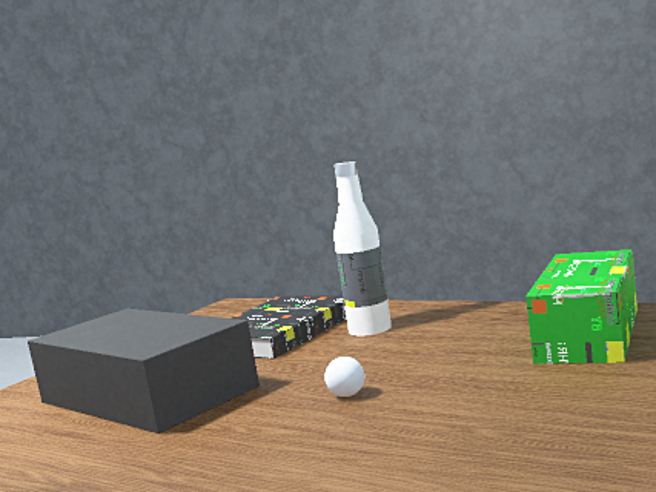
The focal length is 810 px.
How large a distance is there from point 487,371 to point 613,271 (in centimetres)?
18.7

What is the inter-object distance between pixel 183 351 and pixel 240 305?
521 mm

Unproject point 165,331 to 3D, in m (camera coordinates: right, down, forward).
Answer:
(-0.187, 0.099, 0.944)

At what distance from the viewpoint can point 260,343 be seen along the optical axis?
3.471 feet

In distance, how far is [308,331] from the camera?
3.639 ft

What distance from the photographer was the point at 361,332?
1.087m

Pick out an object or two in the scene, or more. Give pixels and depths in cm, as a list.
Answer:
- book [291,322]: 110.8 cm
- box [583,308]: 83.4 cm
- ball [344,377]: 84.5 cm

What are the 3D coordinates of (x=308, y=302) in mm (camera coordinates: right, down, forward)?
(-29, 85, 1210)

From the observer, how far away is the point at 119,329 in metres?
0.989

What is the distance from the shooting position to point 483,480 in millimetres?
629

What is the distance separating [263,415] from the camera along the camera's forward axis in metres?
0.851

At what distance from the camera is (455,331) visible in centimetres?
103.8

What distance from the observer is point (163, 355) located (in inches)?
33.59

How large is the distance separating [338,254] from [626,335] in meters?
0.393
